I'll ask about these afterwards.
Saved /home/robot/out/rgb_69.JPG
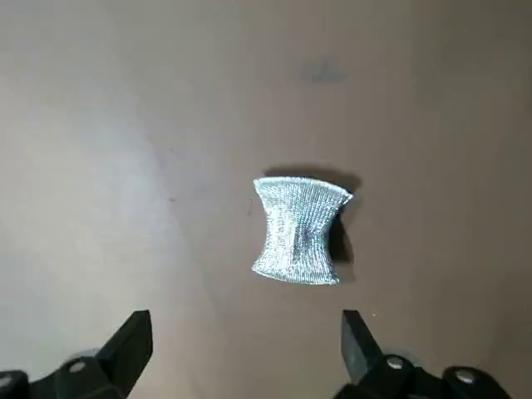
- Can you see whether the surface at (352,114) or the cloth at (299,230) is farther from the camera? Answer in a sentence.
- Between the surface at (352,114) and the cloth at (299,230), the one lying at greater depth is the cloth at (299,230).
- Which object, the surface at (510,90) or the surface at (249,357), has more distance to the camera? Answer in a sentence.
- In this photo, of the surface at (510,90) and the surface at (249,357), the more distant one is the surface at (249,357).
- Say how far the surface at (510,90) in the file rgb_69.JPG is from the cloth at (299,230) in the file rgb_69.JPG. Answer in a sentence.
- The 3D distance between the surface at (510,90) in the file rgb_69.JPG and the cloth at (299,230) in the file rgb_69.JPG comes to 8.6 in.
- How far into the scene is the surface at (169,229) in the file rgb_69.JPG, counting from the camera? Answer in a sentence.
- The z-distance from the camera to the surface at (169,229) in the file rgb_69.JPG is 14.5 in.
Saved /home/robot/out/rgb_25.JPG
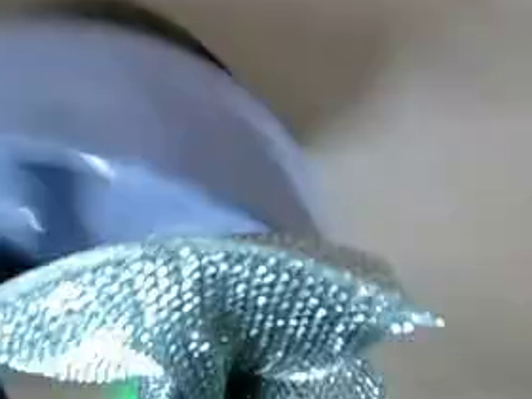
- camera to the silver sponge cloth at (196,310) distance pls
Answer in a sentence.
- The silver sponge cloth at (196,310) appears at a camera distance of 5.2 in.
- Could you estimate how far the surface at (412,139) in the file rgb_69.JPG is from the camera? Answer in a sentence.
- The camera sees the surface at (412,139) in the file rgb_69.JPG at a depth of 11.4 in.
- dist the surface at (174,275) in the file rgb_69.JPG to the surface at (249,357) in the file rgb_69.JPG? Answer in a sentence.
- distance from the surface at (174,275) in the file rgb_69.JPG to the surface at (249,357) in the file rgb_69.JPG is roughly 6.4 in
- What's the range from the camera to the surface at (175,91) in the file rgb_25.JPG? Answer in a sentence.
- The surface at (175,91) in the file rgb_25.JPG has a depth from the camera of 6.4 in.
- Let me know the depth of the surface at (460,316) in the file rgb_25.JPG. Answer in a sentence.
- The distance from the camera to the surface at (460,316) in the file rgb_25.JPG comes out to 13.5 in.
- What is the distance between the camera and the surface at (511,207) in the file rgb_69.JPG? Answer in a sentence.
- The distance from the camera to the surface at (511,207) in the file rgb_69.JPG comes out to 12.0 in.
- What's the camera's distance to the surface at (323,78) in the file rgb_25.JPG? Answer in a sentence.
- Seen from the camera, the surface at (323,78) in the file rgb_25.JPG lies at a depth of 7.9 in.
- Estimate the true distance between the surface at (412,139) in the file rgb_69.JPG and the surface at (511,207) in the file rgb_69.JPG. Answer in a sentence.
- distance from the surface at (412,139) in the file rgb_69.JPG to the surface at (511,207) in the file rgb_69.JPG is roughly 4.8 in
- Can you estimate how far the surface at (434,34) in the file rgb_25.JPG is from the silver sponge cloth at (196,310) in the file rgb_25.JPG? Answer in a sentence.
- The distance separating the silver sponge cloth at (196,310) in the file rgb_25.JPG and the surface at (434,34) in the file rgb_25.JPG is roughly 3.7 in.
